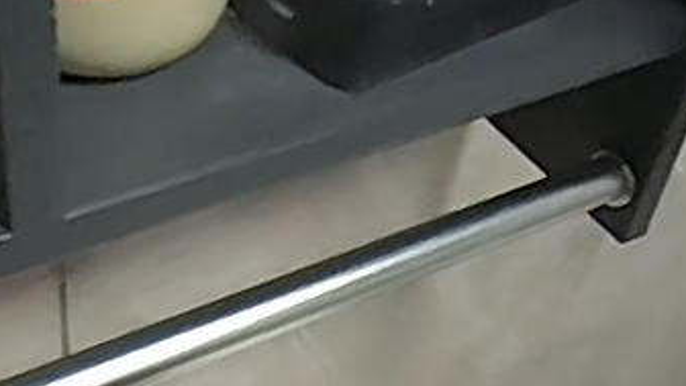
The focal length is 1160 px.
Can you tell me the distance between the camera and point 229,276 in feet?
1.78

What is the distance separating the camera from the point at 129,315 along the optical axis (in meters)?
0.53

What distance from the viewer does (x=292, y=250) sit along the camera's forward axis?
545mm

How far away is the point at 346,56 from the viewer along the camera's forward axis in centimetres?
35.7

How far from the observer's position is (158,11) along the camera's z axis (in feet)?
1.05

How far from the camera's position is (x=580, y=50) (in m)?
0.43

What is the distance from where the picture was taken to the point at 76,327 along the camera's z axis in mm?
508

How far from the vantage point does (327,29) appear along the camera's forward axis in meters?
0.36

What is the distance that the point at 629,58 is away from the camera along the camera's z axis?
1.385 ft
